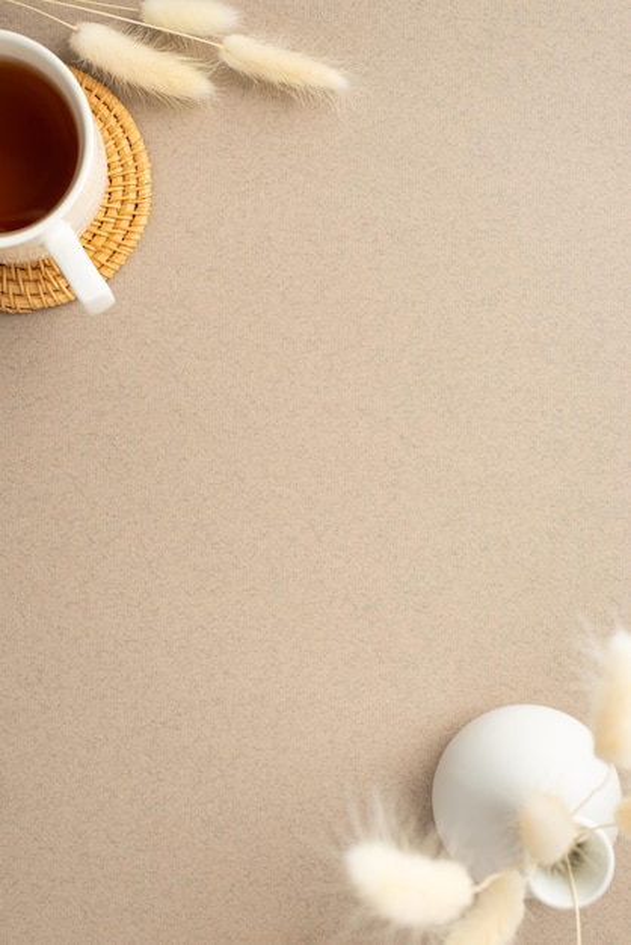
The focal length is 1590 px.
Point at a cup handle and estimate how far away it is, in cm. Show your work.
Pixel: (77, 267)
Endpoints: (52, 227), (104, 310)
Span in the image = √((104 - 52)² + (310 - 227)²) = 98 px
Real span ≈ 4.1 cm
Depth = focal length · real span / span in the image = 1590 · 4.1 / 98 = 66.5 cm
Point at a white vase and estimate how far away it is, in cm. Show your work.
Pixel: (506, 785)
Endpoints: (461, 729), (609, 883)
Span in the image = √((609 - 461)² + (883 - 729)²) = 214 px
Real span ≈ 8.9 cm
Depth = focal length · real span / span in the image = 1590 · 8.9 / 214 = 66.1 cm
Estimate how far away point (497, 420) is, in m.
0.76
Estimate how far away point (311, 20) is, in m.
0.77
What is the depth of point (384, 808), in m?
0.75
